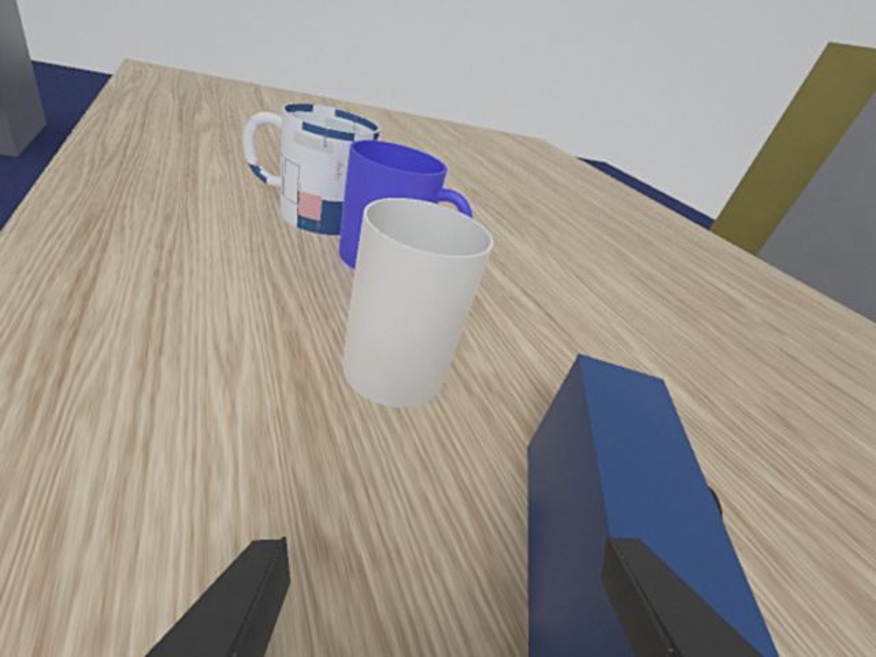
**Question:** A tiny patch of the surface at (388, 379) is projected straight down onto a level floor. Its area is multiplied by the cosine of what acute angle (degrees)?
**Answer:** 88 deg

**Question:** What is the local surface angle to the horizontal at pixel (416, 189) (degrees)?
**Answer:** 89 deg

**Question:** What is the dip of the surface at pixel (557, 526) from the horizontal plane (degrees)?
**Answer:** 90 deg

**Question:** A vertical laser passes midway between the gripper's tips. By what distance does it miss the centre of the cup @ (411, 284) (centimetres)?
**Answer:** 16 cm

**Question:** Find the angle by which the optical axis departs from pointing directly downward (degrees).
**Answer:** 56 deg

